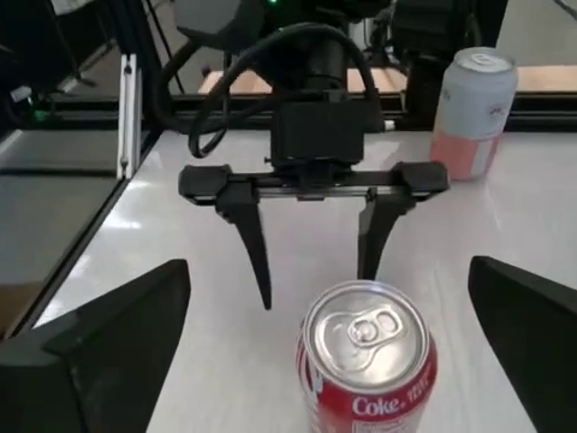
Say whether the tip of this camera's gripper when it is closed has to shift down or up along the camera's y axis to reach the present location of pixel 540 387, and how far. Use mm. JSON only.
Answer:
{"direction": "down", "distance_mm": 18}

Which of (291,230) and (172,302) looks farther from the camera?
(291,230)

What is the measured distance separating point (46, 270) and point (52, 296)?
0.036 meters

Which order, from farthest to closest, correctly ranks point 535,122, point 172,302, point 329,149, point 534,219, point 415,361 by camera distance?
1. point 535,122
2. point 534,219
3. point 329,149
4. point 415,361
5. point 172,302

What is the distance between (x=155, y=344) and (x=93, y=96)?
614 mm

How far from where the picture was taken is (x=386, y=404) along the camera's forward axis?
0.145 metres

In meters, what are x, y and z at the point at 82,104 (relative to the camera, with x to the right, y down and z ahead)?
(-0.310, -0.169, 0.585)

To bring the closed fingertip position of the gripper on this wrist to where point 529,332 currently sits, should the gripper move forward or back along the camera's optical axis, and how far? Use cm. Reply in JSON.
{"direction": "back", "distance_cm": 2.6}

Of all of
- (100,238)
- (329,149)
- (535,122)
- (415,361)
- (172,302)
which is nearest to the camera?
(172,302)

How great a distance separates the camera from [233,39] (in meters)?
0.214

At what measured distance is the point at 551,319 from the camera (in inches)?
3.01

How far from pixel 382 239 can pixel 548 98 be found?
382 mm

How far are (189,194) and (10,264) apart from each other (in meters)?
0.253

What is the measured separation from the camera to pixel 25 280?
1.200 feet

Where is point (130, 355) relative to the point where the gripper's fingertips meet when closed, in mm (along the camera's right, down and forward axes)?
(-42, 8, -34)

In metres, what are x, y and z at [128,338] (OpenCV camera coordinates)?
(-0.031, 0.023, 0.074)

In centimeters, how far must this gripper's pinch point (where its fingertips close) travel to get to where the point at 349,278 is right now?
23.3

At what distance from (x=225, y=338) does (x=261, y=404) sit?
6.0 cm

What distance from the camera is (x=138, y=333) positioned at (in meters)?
0.078

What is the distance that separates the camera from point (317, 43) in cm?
24.8

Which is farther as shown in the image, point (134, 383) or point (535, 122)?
point (535, 122)

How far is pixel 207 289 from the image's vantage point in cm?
34.1

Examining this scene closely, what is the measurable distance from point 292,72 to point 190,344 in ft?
0.706

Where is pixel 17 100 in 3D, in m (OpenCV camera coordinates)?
(-0.391, -0.168, 0.561)

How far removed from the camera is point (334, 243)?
0.366 m

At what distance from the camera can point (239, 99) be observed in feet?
1.795

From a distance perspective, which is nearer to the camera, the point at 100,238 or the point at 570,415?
the point at 570,415
